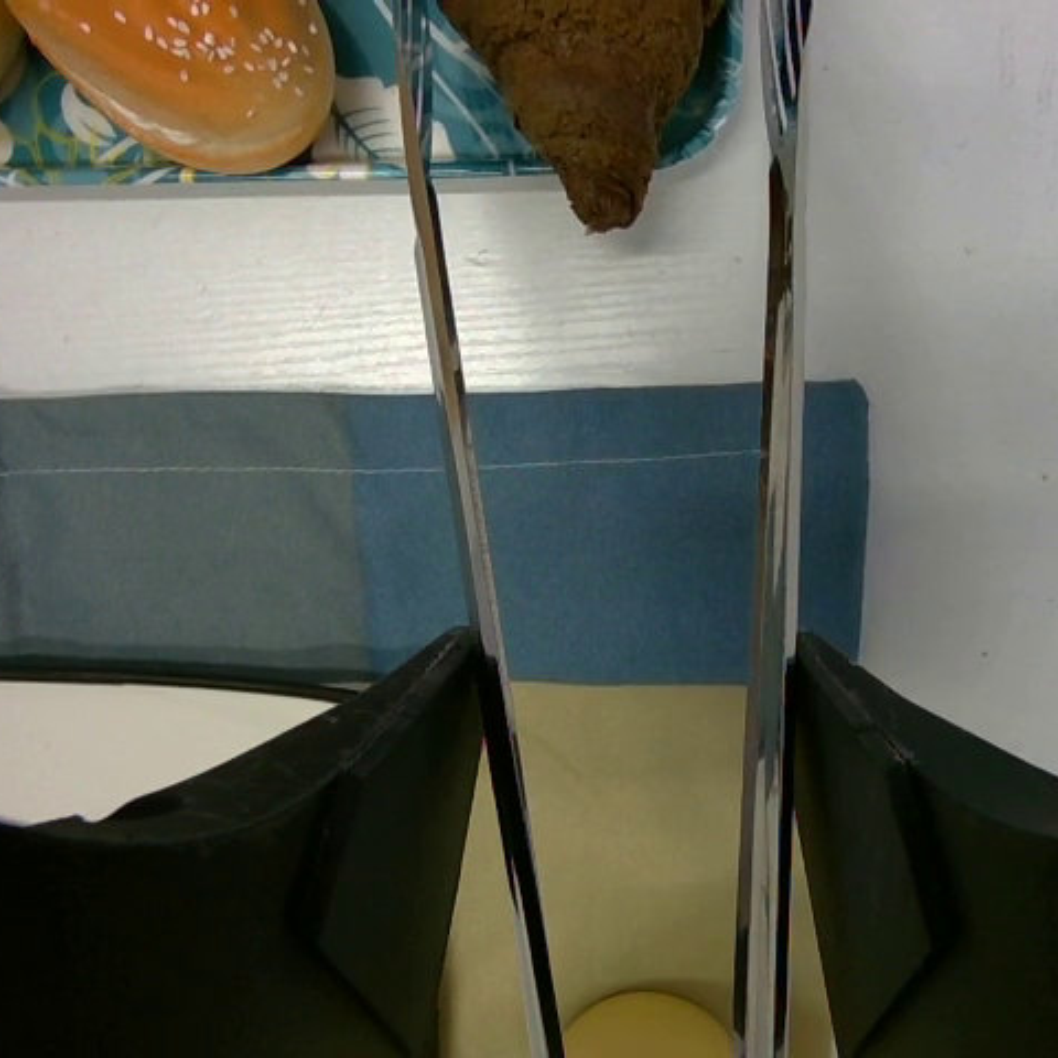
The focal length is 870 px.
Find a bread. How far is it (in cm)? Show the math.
Location: (212, 82)
Edges: (76, 87), (333, 87)
Apparent span = 333 − 76 = 257 px
True span ≈ 5.7 cm
Depth = focal length × true span / apparent span = 870 × 5.7 / 257 = 19.3 cm
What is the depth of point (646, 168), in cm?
18.5
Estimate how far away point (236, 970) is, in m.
0.062
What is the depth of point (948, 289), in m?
0.225
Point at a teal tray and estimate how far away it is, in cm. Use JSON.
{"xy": [36, 133], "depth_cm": 22.3}
